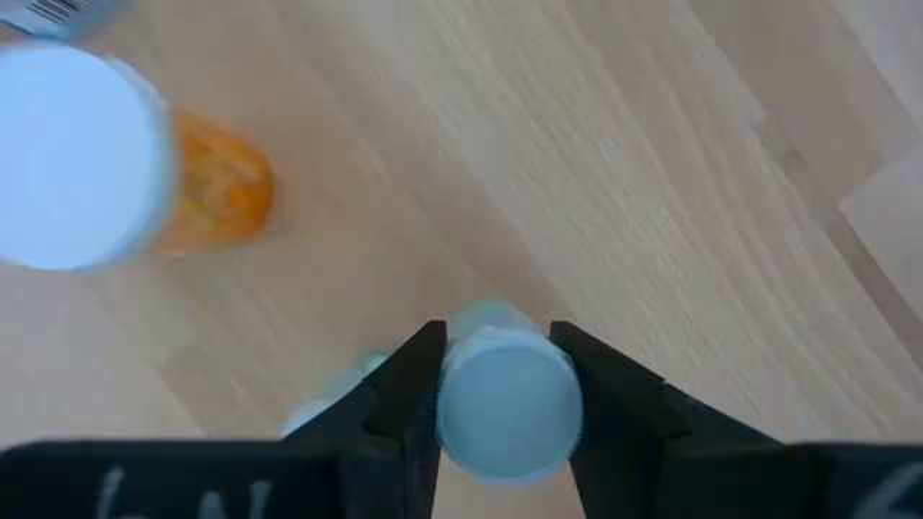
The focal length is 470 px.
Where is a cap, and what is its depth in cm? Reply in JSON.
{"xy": [88, 172], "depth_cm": 9.2}
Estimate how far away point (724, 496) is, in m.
0.05
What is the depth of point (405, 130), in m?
0.16
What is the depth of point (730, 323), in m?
0.16
